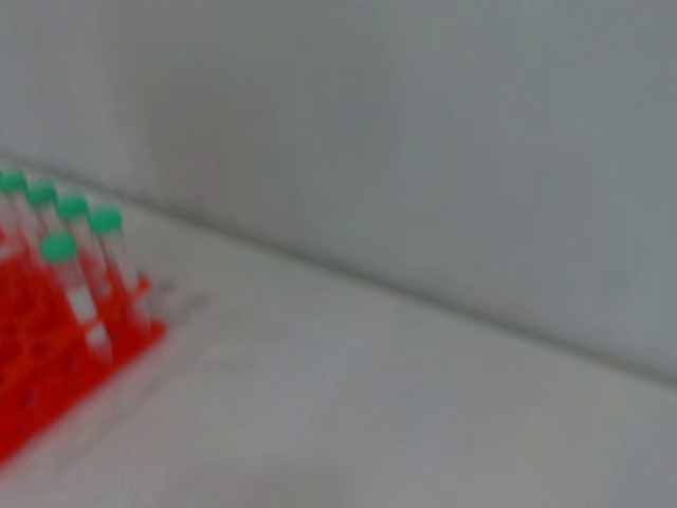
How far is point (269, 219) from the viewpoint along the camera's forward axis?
1.932ft

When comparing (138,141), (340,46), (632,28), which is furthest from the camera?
(138,141)

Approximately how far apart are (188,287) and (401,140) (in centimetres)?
23.1

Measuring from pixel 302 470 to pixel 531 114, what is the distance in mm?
263

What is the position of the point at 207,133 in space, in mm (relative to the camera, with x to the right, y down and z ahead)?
(-121, -107, 566)

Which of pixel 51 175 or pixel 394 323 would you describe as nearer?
pixel 394 323

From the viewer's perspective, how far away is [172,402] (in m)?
0.452

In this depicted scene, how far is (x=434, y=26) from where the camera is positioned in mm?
404

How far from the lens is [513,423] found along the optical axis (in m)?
0.420

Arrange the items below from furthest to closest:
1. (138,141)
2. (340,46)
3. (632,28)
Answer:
(138,141) > (340,46) > (632,28)

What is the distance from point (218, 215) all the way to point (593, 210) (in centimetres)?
35.3

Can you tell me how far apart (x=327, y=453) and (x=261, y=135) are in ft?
0.865

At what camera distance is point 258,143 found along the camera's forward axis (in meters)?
0.541

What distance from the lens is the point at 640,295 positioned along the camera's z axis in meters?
0.432

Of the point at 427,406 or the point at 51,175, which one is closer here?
the point at 427,406

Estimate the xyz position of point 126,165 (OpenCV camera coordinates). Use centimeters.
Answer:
(-22.4, -9.2, 65.7)

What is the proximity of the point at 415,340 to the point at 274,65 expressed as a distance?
234mm

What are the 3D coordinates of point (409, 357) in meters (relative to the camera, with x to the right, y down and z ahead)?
(0.047, 0.075, 0.473)

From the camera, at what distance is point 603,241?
0.424m

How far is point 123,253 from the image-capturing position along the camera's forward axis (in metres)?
0.451

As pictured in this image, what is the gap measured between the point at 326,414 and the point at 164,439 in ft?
0.354

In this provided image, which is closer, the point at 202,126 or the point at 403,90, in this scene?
the point at 403,90

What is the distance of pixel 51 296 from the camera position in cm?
47.3
